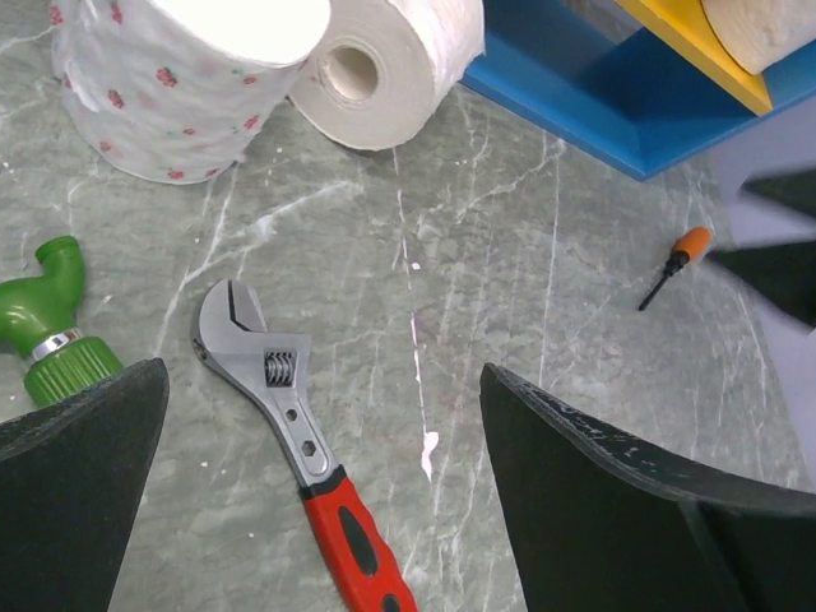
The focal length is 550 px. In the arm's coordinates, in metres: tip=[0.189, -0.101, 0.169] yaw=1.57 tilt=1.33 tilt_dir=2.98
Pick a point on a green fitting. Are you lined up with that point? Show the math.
Green fitting: at (21, 311)
Spot straight below the gripper: (153, 447)
Offset right in the picture ~ -0.071 m
Offset up in the picture ~ 0.047 m
Picture right, in the arm's axes = (cos(yaw), sin(yaw)) = (cos(1.57), sin(1.57)) = (0.001, 1.000)
Picture up, in the arm's axes = (-sin(yaw), cos(yaw)) = (-1.000, 0.001)
Move = offset right * picture right + offset up * picture up = -0.071 * (0.001, 1.000) + 0.047 * (-1.000, 0.001) = (-0.047, -0.071) m
Target = tip + move = (0.189, -0.101) + (-0.047, -0.071) = (0.142, -0.172) m
Length of the move = sqrt((-0.047)**2 + (-0.071)**2) = 0.085 m
Lined up (within 0.02 m)? 0.085 >= 0.02, so no
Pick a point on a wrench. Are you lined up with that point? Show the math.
Wrench: at (256, 357)
Spot straight below the gripper: (153, 447)
Offset right in the picture ~ 0.044 m
Offset up in the picture ~ 0.050 m
Picture right, in the arm's axes = (cos(yaw), sin(yaw)) = (cos(1.57), sin(1.57)) = (0.001, 1.000)
Picture up, in the arm's axes = (-sin(yaw), cos(yaw)) = (-1.000, 0.001)
Move = offset right * picture right + offset up * picture up = 0.044 * (0.001, 1.000) + 0.050 * (-1.000, 0.001) = (-0.050, 0.044) m
Target = tip + move = (0.189, -0.101) + (-0.050, 0.044) = (0.139, -0.057) m
Length of the move = sqrt((-0.050)**2 + 0.044**2) = 0.067 m
Lined up (within 0.02 m)? 0.067 >= 0.02, so no
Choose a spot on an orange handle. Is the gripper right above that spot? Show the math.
Orange handle: at (358, 555)
Spot straight below the gripper: (153, 447)
Offset right in the picture ~ 0.112 m
Offset up in the picture ~ -0.049 m
Picture right, in the arm's axes = (cos(yaw), sin(yaw)) = (cos(1.57), sin(1.57)) = (0.001, 1.000)
Picture up, in the arm's axes = (-sin(yaw), cos(yaw)) = (-1.000, 0.001)
Move = offset right * picture right + offset up * picture up = 0.112 * (0.001, 1.000) + (-0.049) * (-1.000, 0.001) = (0.049, 0.112) m
Target = tip + move = (0.189, -0.101) + (0.049, 0.112) = (0.238, 0.011) m
Length of the move = sqrt(0.049**2 + 0.112**2) = 0.122 m
Lined up (within 0.02 m)? 0.122 >= 0.02, so no
